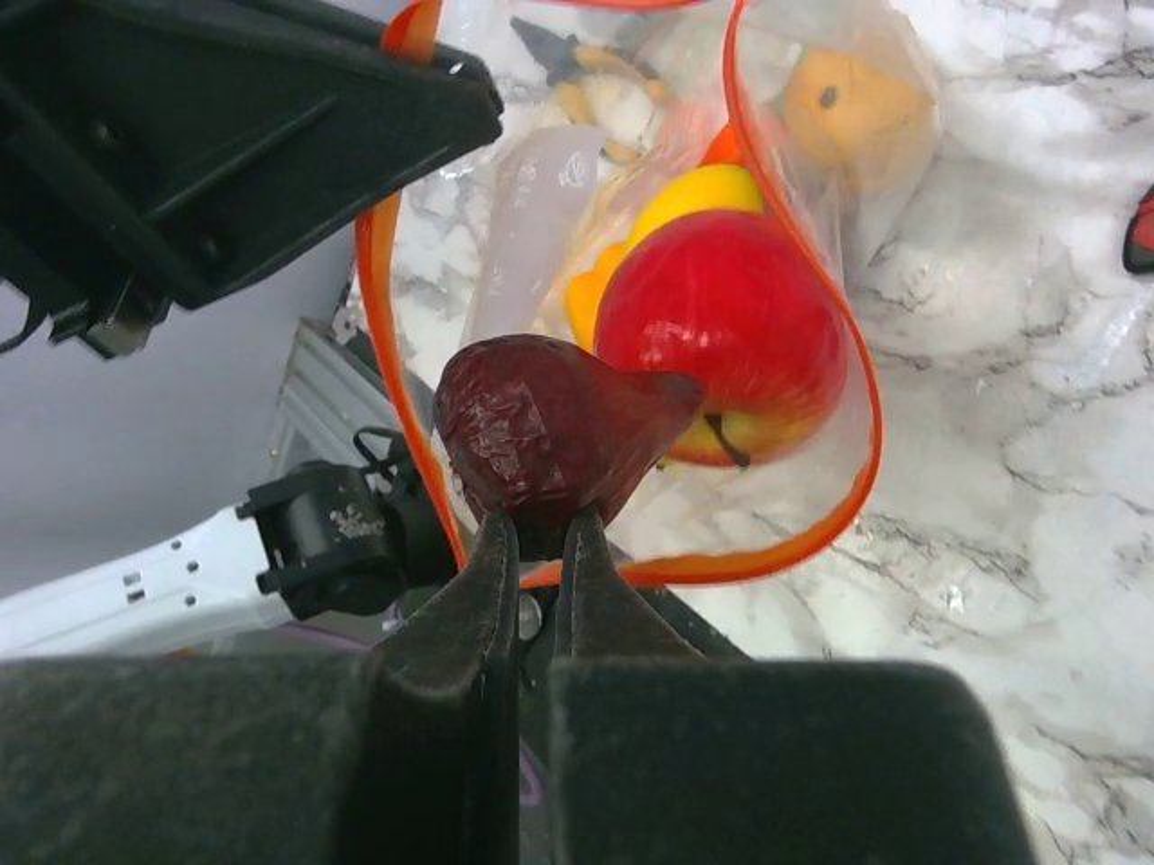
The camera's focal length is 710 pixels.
**Question:** the red fruit near 550,433, width
Answer in a sentence.
**Answer:** A grasp on the red fruit near 550,433 requires a jaw opening of about 0.044 meters.

